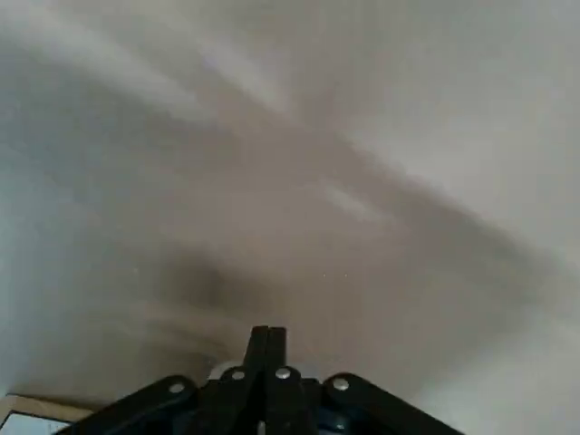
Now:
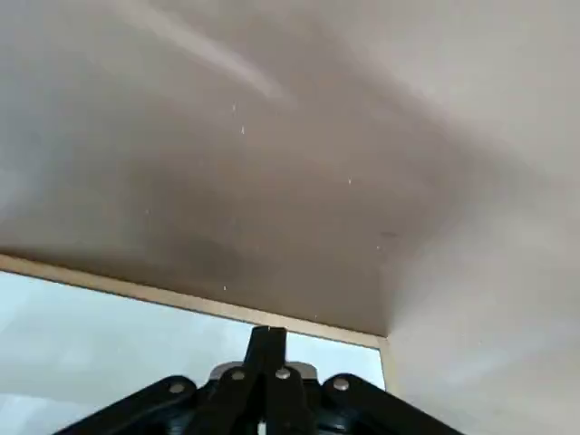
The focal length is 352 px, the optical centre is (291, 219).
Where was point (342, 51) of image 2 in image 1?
[321, 316]
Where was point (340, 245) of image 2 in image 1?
hidden
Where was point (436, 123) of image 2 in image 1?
[390, 351]
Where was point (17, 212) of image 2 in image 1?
[63, 379]
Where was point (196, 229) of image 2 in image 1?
hidden
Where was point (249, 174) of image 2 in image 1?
hidden
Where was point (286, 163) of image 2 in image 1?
hidden
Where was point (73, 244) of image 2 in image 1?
[103, 398]
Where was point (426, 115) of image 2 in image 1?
[382, 347]
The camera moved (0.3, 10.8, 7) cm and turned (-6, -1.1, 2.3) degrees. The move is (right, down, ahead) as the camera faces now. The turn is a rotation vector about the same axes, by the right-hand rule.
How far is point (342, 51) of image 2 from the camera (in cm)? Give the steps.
In image 1: (321, 316)
Lens distortion: small
With the camera's turn undone = (321, 316) rotated by (6, 1.1, -2.3) degrees = (330, 276)
Parallax in y = 276 - 51 = 225 px
Pixels from centre = 276 - 219 = 57 px
Depth = (focal length * move down - pixels from centre * move ahead) / parallax = (352 * 10.8 - 57 * 7) / 225 = (3801.6 - 399) / 225 = 3402.6 / 225 = 15.1 cm
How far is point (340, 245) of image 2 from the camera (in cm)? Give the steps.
In image 1: hidden, so can't triangulate
Depth by eye: about 23.3 cm
